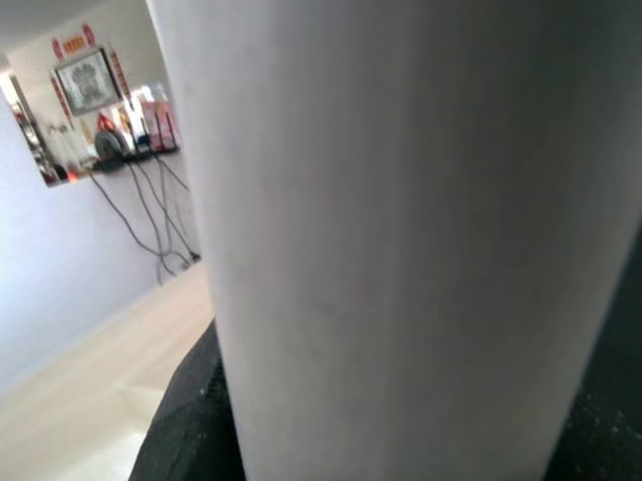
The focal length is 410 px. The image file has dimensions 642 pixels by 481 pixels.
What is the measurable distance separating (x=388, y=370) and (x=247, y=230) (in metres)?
0.029

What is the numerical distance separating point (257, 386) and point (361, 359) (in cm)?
1.8

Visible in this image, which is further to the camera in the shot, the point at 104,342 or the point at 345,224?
the point at 104,342

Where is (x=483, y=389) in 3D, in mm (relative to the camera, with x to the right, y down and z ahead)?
(24, 23, 60)

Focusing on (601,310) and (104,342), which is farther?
(104,342)

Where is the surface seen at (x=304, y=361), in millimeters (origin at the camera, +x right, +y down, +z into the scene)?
(-3, 19, 63)

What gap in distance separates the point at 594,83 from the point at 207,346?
72 mm

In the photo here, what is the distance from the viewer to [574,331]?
0.201ft

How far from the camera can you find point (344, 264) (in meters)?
0.057

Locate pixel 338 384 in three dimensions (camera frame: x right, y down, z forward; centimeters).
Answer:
(0.3, 2.3, 6.2)

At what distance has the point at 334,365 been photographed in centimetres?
6.2

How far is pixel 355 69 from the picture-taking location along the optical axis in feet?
0.169

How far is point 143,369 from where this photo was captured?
13.85 inches

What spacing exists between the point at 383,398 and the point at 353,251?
0.024m

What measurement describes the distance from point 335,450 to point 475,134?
53 mm

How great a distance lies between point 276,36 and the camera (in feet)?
0.171

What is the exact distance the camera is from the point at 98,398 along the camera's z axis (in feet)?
1.080

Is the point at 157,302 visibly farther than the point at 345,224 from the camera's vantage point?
Yes

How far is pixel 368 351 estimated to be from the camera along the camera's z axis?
0.060 meters

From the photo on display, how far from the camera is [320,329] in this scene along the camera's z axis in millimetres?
61

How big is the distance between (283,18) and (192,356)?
2.30 inches
